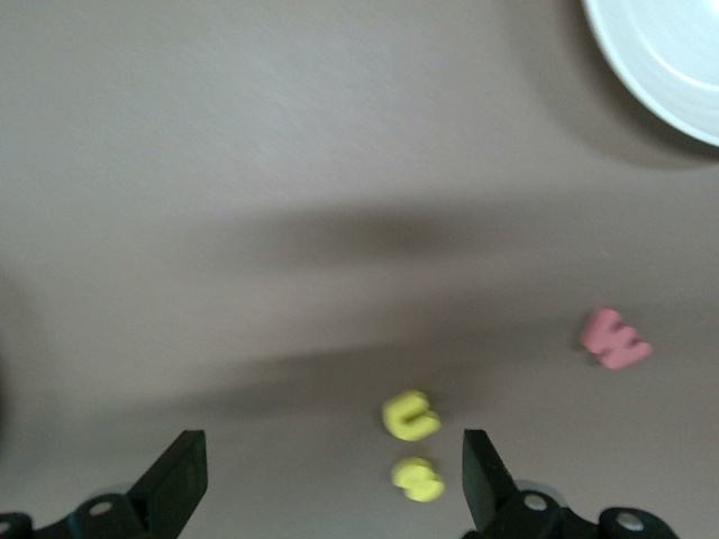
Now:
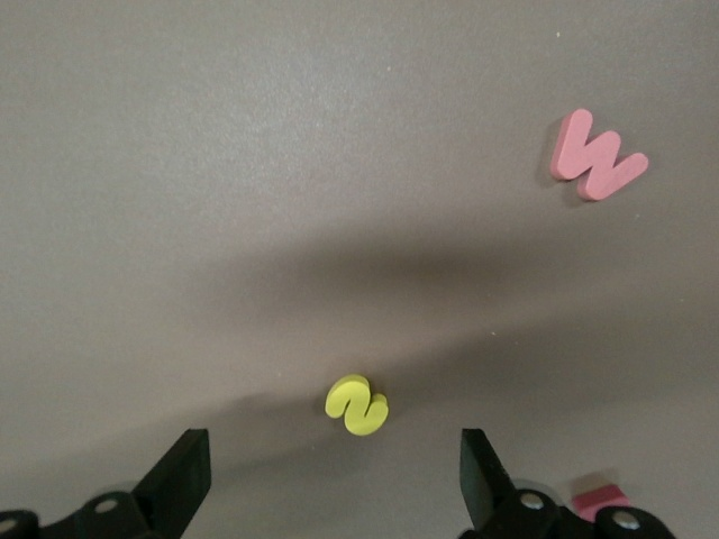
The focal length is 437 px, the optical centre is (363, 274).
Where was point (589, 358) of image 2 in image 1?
[583, 467]
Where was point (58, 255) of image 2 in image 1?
[220, 356]
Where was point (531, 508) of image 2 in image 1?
on the gripper
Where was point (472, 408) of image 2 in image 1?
hidden
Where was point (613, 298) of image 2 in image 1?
[608, 429]
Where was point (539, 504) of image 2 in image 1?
on the gripper
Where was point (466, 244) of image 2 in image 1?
[514, 383]
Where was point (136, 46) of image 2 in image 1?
[306, 221]
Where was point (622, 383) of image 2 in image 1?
[603, 485]
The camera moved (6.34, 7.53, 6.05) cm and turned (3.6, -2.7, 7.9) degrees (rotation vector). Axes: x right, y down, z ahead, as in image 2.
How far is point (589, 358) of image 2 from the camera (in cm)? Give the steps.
Match in image 1: (583, 467)
Lens distortion: small
With the camera's turn undone = (583, 467) rotated by (-3.6, 2.7, -7.9) degrees = (644, 471)
Shift in y = 471 − 358 = 113 px
Pixels from centre = 471 − 274 = 197 px
Depth = (focal length × move down − pixels from centre × move ahead) / shift = (437 × 7.53 − 197 × 6.05) / 113 = (3290.61 − 1191.85) / 113 = 2098.76 / 113 = 18.6 cm
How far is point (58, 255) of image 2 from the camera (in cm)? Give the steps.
Match in image 1: (220, 356)
Lens distortion: small
With the camera's turn undone = (220, 356) rotated by (-3.6, 2.7, -7.9) degrees = (255, 401)
Shift in x = 255 − 58 = 197 px
Pixels from centre = 255 − 363 = -108 px
Depth = (focal length × move right − pixels from centre × move ahead) / shift = (437 × 6.34 − (-108) × 6.05) / 197 = (2770.58 − (-653.4)) / 197 = 3423.98 / 197 = 17.4 cm
